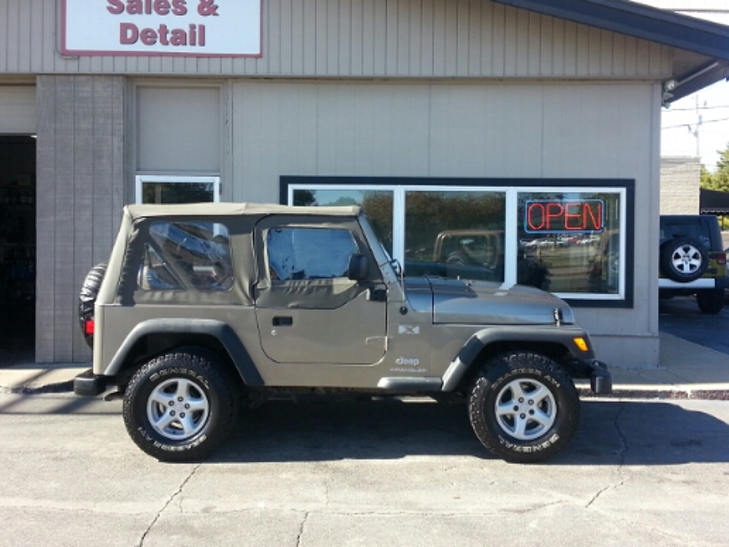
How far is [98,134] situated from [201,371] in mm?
4926

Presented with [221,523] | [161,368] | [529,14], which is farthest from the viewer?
[529,14]

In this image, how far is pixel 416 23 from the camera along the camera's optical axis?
31.1 ft

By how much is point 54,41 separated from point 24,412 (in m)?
4.65

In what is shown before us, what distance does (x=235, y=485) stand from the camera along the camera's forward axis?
18.3ft

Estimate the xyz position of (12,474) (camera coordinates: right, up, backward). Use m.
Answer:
(-2.63, -1.50, -5.85)

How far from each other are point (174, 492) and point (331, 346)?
1.55 m

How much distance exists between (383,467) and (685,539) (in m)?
2.29

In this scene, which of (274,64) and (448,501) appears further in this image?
(274,64)

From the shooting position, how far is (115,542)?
4.59m

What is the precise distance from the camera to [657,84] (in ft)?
31.2

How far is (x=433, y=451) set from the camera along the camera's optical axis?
6.39 m

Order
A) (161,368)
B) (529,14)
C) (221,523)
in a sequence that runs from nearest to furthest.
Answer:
1. (221,523)
2. (161,368)
3. (529,14)

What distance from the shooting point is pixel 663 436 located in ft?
22.5

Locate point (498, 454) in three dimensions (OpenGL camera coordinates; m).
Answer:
(1.05, -1.42, -6.03)

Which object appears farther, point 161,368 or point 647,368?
point 647,368

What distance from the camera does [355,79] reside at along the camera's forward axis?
381 inches

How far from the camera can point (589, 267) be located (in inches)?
382

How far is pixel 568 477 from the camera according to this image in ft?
18.9

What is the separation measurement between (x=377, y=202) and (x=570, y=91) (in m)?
2.83

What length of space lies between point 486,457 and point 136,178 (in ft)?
19.7

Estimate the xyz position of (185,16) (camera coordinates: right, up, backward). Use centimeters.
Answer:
(-221, 319, -956)
